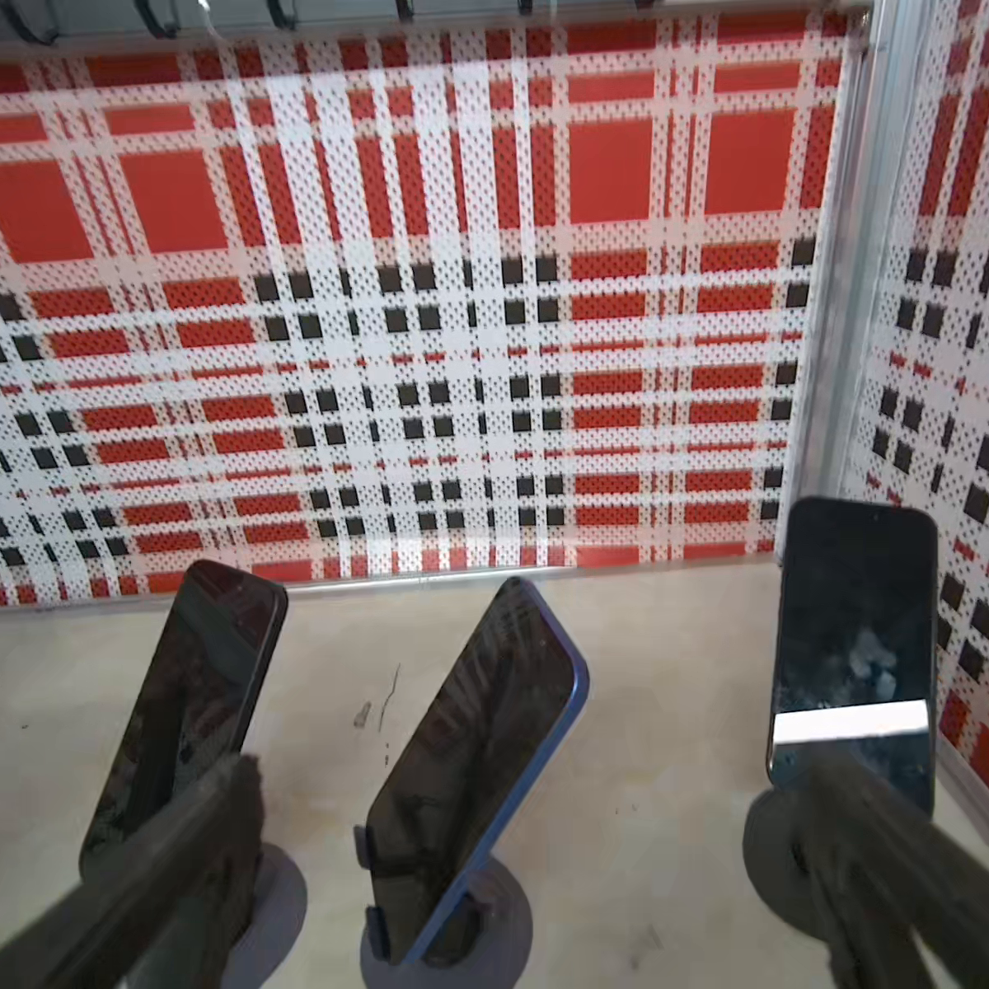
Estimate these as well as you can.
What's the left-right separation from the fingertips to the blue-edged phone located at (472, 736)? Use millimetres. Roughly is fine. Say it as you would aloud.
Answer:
Twenty-one millimetres left.
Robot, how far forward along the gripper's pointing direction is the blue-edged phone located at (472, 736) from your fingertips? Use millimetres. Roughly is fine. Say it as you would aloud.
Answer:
One hundred millimetres.
